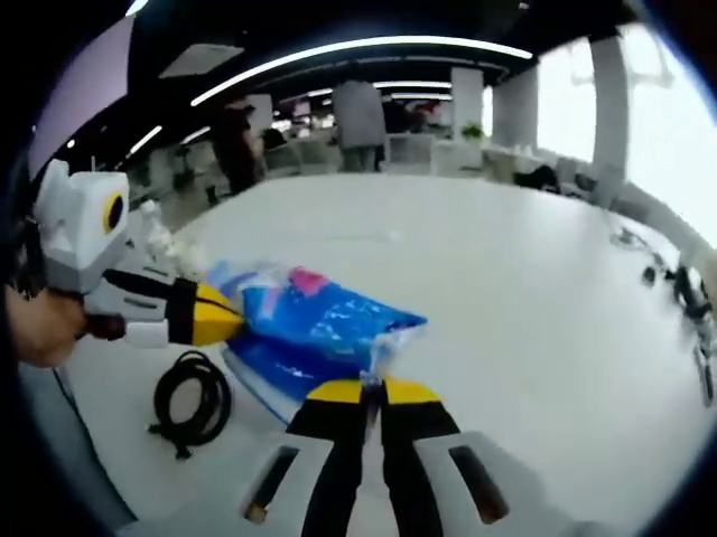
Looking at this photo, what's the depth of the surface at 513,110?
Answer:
3.28 m
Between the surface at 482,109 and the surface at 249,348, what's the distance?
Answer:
5.74 m
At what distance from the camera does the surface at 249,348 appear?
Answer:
0.15 m
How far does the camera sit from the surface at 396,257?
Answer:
0.39 m
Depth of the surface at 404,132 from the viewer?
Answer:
1.97 m
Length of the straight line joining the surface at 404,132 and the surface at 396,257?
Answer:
2.07 m
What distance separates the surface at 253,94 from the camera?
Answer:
3.57 m
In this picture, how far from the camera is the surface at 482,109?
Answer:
3.82 m
